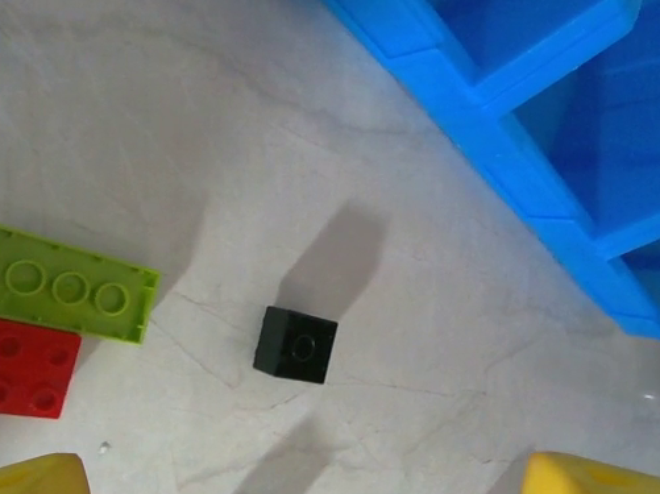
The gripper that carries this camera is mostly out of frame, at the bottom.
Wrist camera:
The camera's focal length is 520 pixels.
Query: Gripper needs to go left or right to reach the lime-green brick @ <33, 278>?
Result: Left.
Query: Would the tool's pointing direction hit within 0.9 inches of the black cube @ <297, 340>?
Result: No.
